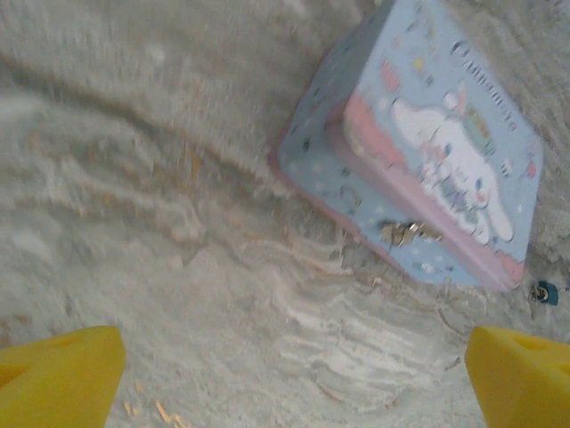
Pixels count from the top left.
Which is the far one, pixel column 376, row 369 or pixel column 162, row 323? pixel column 376, row 369
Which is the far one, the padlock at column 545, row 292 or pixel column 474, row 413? padlock at column 545, row 292
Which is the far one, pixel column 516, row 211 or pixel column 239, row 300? pixel column 516, row 211
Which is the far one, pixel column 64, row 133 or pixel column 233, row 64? pixel column 233, row 64
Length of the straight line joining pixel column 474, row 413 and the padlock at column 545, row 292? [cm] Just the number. 18.8
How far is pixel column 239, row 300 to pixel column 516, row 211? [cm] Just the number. 19.3
